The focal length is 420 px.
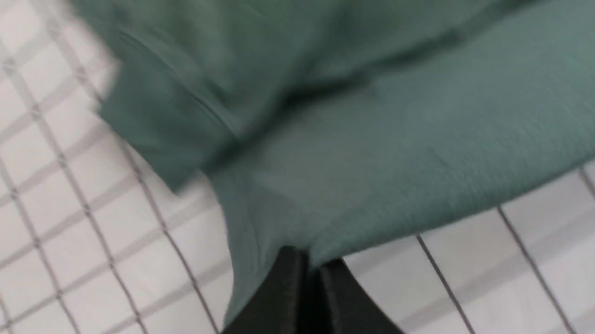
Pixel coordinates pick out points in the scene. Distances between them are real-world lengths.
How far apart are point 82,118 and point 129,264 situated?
10.7 cm

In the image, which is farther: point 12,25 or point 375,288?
point 12,25

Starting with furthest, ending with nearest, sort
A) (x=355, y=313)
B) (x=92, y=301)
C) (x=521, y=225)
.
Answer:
(x=92, y=301)
(x=521, y=225)
(x=355, y=313)

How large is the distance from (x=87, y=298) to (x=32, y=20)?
0.20m

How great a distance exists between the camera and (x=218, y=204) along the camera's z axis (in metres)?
0.27

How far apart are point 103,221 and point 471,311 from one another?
0.24 meters

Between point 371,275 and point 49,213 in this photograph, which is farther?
point 49,213

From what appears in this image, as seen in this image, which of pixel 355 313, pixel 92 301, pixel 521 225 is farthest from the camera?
pixel 92 301

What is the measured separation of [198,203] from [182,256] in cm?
3.7

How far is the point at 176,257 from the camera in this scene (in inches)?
10.97

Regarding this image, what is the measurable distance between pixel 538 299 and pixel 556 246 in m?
0.03

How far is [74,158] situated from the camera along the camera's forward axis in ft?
0.97

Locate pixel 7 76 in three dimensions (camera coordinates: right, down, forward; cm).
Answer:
(-21.4, -7.1, 30.8)

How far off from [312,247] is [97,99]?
0.24 meters

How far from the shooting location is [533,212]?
0.772 ft

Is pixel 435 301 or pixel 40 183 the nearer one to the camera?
pixel 435 301

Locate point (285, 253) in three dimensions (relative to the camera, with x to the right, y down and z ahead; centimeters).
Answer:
(-0.4, 2.1, 10.9)

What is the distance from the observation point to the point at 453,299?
24.3 cm

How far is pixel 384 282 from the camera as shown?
0.25 meters

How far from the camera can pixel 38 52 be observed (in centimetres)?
30.2

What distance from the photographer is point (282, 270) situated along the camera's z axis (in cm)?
9.9

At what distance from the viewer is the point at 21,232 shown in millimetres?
304

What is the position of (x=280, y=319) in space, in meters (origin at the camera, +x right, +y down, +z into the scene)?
(-0.003, 0.028, 0.079)
